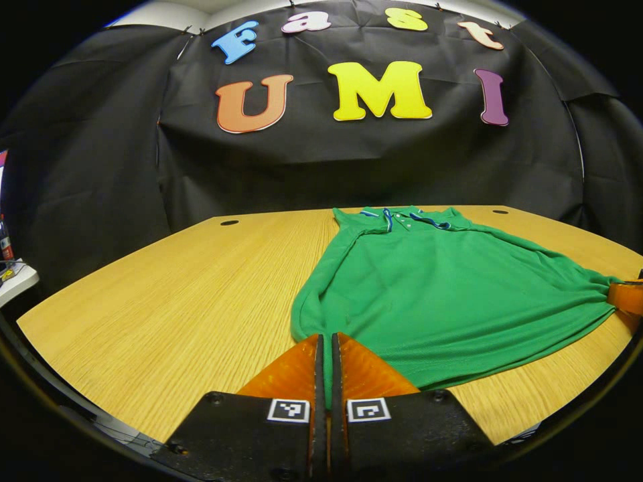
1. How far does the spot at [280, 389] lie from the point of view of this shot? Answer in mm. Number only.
70
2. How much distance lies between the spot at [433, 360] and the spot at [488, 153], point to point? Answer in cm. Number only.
81.1
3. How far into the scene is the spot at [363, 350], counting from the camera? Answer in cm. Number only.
10.6
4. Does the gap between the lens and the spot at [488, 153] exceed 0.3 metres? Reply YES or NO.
YES
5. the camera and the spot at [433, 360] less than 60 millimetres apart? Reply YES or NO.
NO
